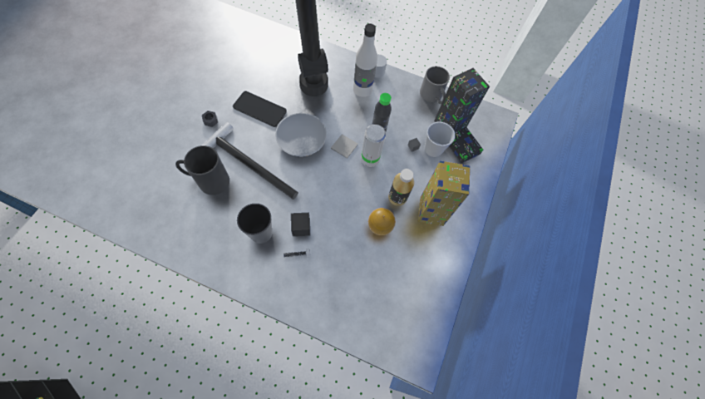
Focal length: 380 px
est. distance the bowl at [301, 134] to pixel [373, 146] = 9.5 inches
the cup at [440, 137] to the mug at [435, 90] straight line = 5.8 inches
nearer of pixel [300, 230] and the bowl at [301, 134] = pixel [300, 230]
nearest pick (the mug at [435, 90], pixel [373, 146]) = pixel [373, 146]
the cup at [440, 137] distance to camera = 42.6 inches
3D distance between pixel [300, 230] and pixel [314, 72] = 17.8 inches
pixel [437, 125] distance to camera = 41.1 inches
